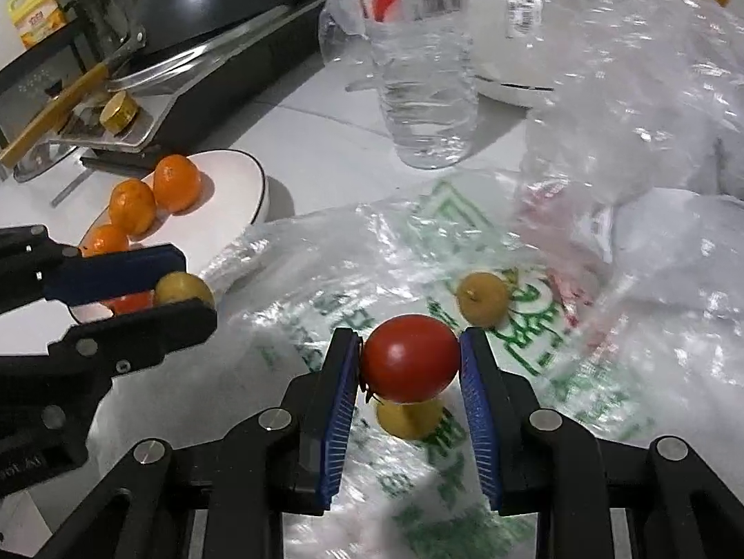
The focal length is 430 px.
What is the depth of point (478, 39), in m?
0.301
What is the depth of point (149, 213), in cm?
28.7
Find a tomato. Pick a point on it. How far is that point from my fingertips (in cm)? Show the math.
Where the fingertips would meet: at (411, 343), depth ≈ 12.9 cm
Tomato: at (411, 356), depth ≈ 10.8 cm
Forward = object depth - fingertip depth = 10.8 - 12.9 = -2.1 cm
Right of the fingertips ≈ 0.0 cm
Down from the fingertips ≈ -0.2 cm
Total distance = sqrt(forward^2 + right^2 + down^2) = sqrt((-2.1)^2 + 0.0^2 + (-0.2)^2) = 2.1 cm
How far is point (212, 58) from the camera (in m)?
0.362
